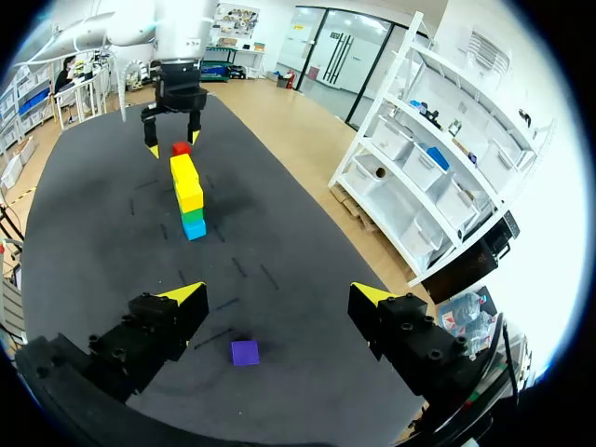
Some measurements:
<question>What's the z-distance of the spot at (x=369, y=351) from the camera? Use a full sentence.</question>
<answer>The spot at (x=369, y=351) has a depth from the camera of 9.5 inches.</answer>
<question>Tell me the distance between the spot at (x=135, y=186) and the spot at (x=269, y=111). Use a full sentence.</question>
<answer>The real-world distance between the spot at (x=135, y=186) and the spot at (x=269, y=111) is approximately 98.7 inches.</answer>
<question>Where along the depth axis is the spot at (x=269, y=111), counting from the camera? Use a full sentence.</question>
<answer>In camera coordinates, the spot at (x=269, y=111) has a depth of 94.3 inches.</answer>
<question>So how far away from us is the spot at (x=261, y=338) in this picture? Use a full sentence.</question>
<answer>Looking through the camera, the spot at (x=261, y=338) is about 8.8 inches away.</answer>
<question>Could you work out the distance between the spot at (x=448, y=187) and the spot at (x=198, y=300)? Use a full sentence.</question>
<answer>Measured point to point, the spot at (x=448, y=187) and the spot at (x=198, y=300) are 54.4 inches apart.</answer>
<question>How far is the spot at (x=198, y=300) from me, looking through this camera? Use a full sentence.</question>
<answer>The camera sees the spot at (x=198, y=300) at a depth of 3.4 inches.</answer>
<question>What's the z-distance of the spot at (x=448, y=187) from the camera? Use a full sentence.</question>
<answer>The distance between the camera and the spot at (x=448, y=187) comes out to 36.3 inches.</answer>
